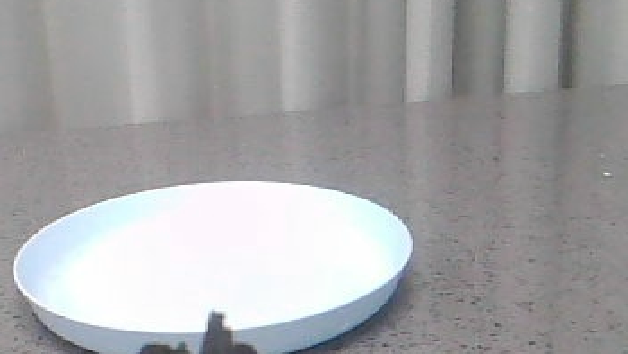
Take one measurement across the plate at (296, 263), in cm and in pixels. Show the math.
Real size ≈ 17.5 cm
Opposite edges: (15, 272), (404, 267)
Size in pixels = √((404 − 15)² + (272 − 267)²) = 389 px
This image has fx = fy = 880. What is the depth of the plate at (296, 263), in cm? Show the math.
Distance = focal length × real size / size in pixels = 880 × 17.5 / 389 = 39.6 cm
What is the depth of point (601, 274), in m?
0.397
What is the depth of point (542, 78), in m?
0.768
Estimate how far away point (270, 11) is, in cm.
74.0
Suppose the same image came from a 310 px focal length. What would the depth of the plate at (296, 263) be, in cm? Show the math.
Distance = focal length × real size / size in pixels = 310 × 17.5 / 389 = 13.9 cm
